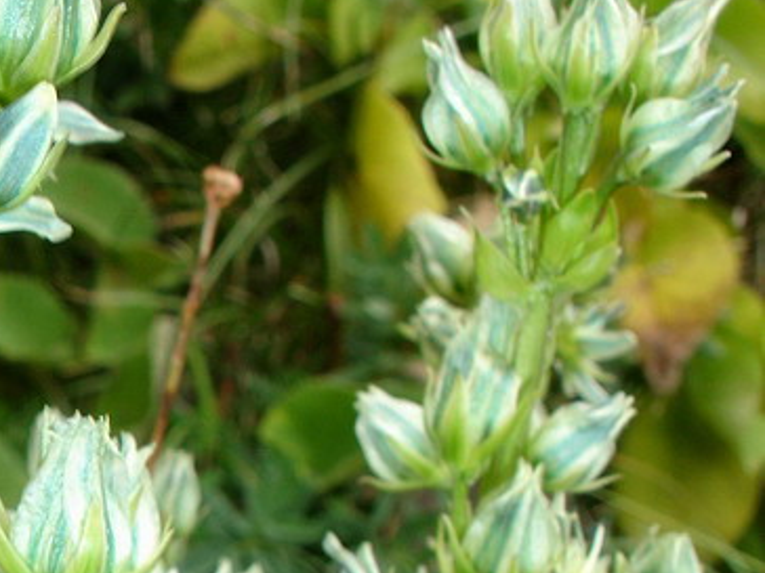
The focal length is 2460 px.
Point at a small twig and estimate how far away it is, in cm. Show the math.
Location: (196, 290)
Endpoints: (152, 464), (223, 166)
Size in pixels = √((223 − 152)² + (464 − 166)²) = 306 px
Actual size ≈ 4.5 cm
Distance from the camera = focal length × actual size / size in pixels = 2460 × 4.5 / 306 = 36.2 cm
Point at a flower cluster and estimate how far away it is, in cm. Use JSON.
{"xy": [530, 366], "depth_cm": 31.4}
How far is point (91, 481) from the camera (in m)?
0.26
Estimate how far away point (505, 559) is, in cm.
29.7
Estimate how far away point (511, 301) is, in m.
0.31
